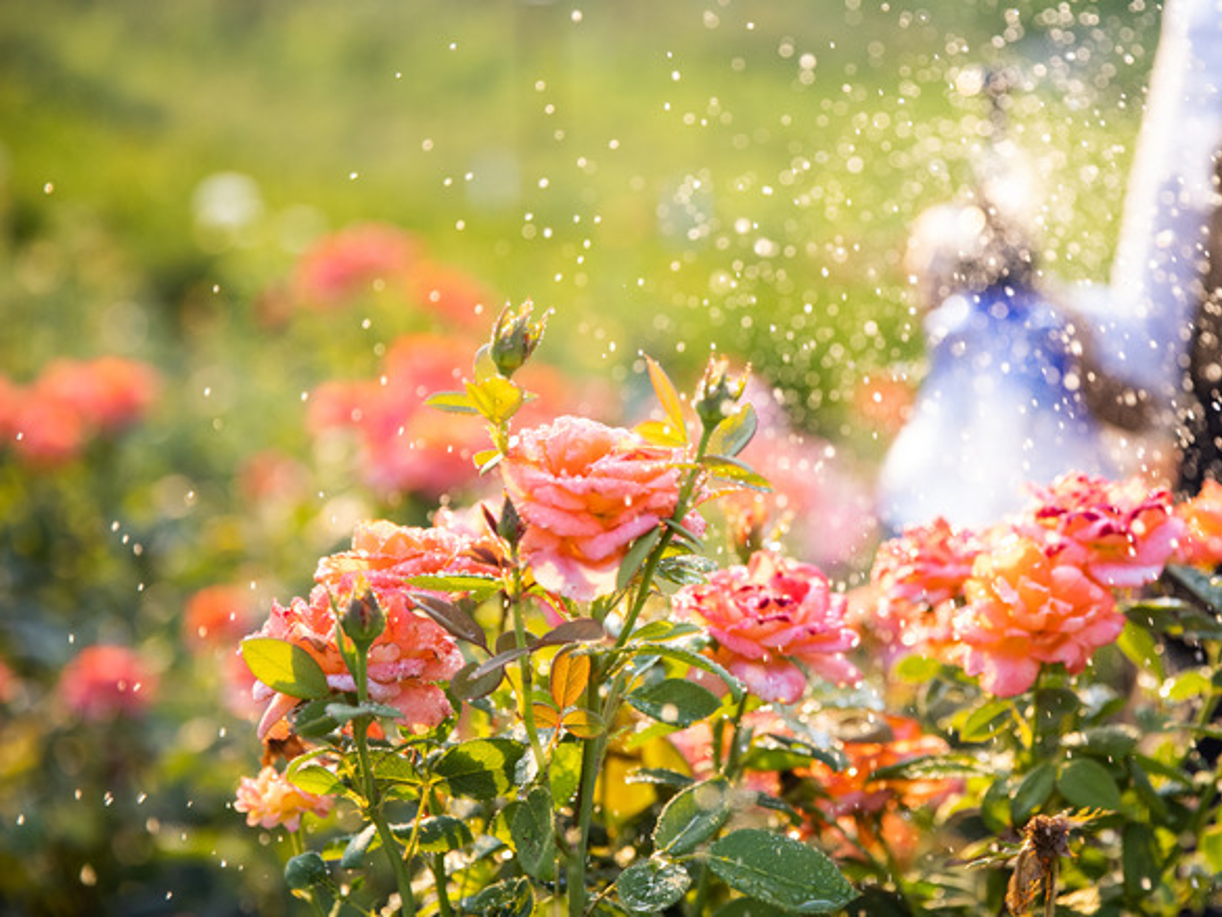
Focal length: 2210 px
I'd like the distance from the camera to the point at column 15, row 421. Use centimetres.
Roughly 189.1 cm.
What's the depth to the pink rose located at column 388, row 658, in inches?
Roughly 32.6 in.
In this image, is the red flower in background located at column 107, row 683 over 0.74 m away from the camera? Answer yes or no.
Yes.
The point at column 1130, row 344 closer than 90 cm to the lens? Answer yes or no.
No.
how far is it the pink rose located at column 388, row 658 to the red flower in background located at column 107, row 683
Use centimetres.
Roughly 87.1 cm.
